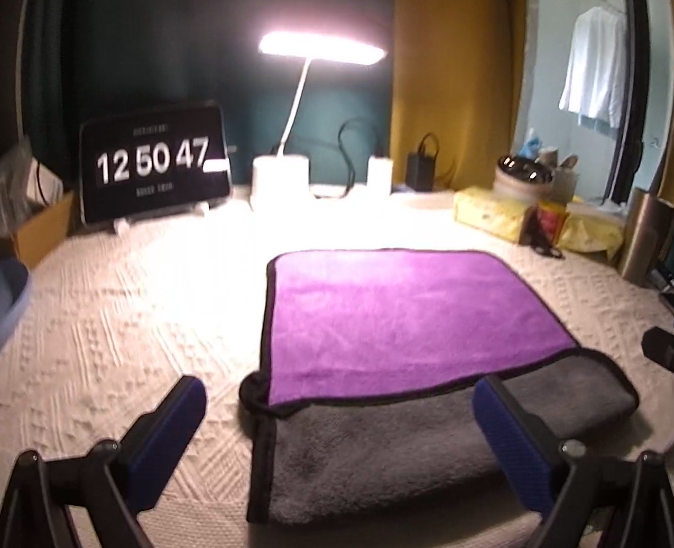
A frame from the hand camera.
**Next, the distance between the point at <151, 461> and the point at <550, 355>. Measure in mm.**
Roughly 295mm in a straight line.

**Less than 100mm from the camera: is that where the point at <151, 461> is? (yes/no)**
yes

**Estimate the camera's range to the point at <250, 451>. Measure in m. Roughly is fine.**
Looks like 0.17m.

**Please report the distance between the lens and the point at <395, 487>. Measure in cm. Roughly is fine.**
About 13cm.

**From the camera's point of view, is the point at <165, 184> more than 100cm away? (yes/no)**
no

